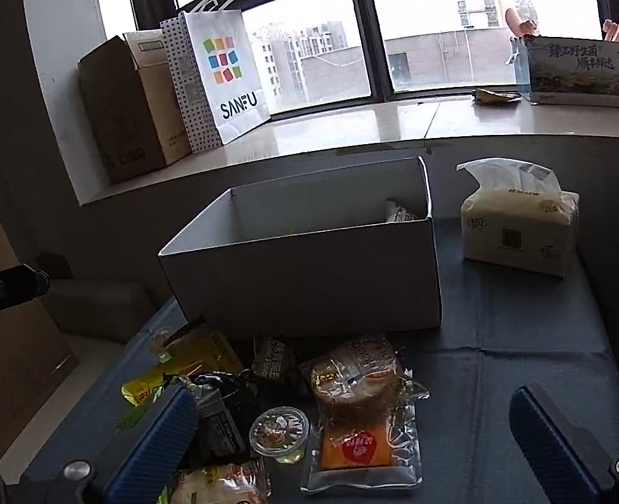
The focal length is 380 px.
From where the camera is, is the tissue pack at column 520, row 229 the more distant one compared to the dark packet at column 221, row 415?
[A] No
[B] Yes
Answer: B
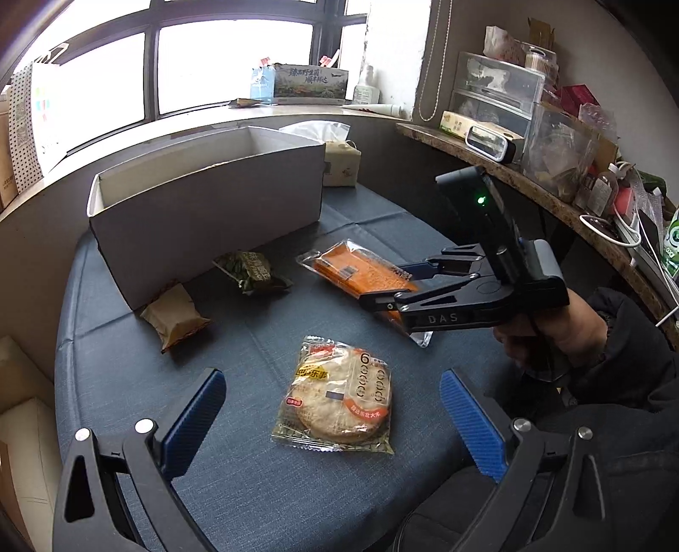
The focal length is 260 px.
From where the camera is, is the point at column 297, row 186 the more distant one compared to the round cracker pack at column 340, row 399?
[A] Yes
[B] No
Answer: A
